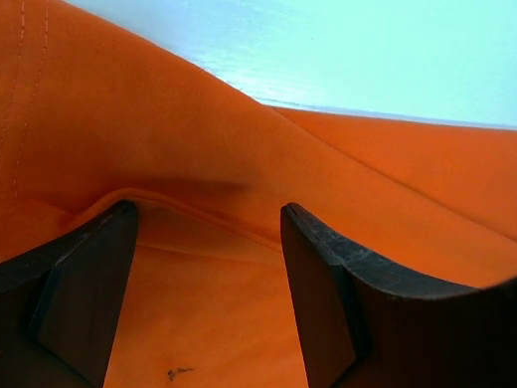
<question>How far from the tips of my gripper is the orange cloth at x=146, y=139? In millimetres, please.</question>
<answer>34</answer>
